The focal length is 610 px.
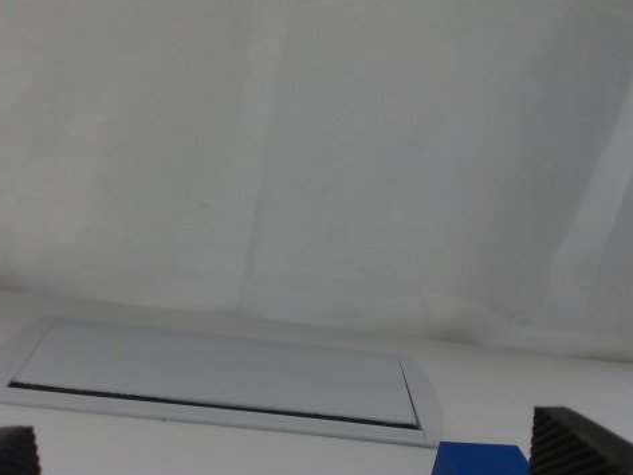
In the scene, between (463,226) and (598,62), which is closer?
(598,62)

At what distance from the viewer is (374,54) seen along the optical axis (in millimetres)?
472

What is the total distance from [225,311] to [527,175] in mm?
295

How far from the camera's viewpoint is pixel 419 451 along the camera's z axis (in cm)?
41.2

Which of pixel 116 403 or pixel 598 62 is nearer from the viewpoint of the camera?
pixel 116 403

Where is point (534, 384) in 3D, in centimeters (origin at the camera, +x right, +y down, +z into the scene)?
(18.1, 12.2, 50.8)

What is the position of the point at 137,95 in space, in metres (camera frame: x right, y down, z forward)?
(-0.143, -0.113, 0.483)

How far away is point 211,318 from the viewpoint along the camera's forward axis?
0.548 m

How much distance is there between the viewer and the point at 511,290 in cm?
58.3

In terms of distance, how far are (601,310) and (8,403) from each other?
20.32 inches

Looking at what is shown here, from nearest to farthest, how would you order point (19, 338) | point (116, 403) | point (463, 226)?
1. point (116, 403)
2. point (19, 338)
3. point (463, 226)

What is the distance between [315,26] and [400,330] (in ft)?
0.930

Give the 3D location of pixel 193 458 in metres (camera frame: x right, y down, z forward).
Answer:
(-0.077, 0.138, 0.379)

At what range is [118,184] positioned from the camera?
20.29 inches

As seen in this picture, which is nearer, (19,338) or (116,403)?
(116,403)

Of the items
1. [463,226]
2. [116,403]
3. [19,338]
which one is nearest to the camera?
[116,403]

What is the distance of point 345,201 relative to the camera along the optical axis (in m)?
0.523

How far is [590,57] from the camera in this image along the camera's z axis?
19.15 inches

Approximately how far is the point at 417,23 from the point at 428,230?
0.175 m

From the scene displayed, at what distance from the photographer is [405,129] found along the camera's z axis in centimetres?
50.0

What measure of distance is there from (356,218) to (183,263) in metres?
0.161

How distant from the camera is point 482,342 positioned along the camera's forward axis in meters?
0.577

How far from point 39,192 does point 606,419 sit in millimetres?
501
